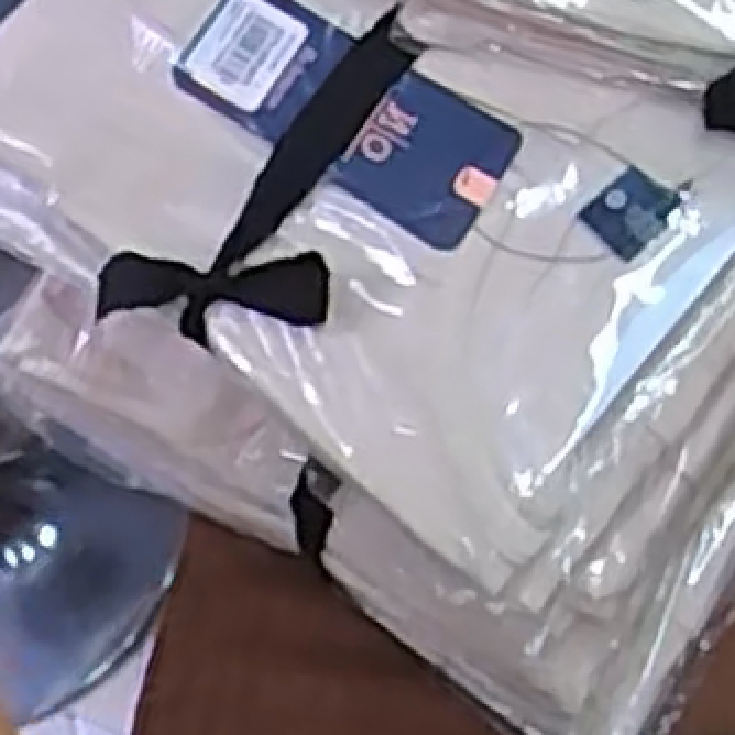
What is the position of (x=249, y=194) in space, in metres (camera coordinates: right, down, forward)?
(-0.039, -0.058, 0.487)

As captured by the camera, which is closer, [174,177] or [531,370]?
[531,370]

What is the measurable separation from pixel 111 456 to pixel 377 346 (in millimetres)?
177

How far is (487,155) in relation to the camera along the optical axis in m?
0.461

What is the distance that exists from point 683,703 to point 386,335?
7.50 inches

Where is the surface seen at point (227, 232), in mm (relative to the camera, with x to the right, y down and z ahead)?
(-46, -45, 489)

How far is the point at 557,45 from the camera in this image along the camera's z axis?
459 mm

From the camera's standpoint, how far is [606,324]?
43.8 centimetres

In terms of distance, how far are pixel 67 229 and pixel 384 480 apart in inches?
6.00

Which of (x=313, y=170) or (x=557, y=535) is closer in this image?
(x=557, y=535)

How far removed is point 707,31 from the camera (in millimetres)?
443

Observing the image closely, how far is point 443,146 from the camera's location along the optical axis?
46.5 centimetres

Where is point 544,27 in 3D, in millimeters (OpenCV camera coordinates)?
(56, -109, 456)

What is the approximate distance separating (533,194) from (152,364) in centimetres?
18.2

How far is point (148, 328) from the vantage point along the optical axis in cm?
56.2

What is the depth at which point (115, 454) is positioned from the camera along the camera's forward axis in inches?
23.23

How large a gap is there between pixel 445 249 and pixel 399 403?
0.166ft

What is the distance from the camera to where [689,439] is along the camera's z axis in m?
0.451

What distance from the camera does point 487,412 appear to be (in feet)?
1.437

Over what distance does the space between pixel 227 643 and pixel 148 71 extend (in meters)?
0.222
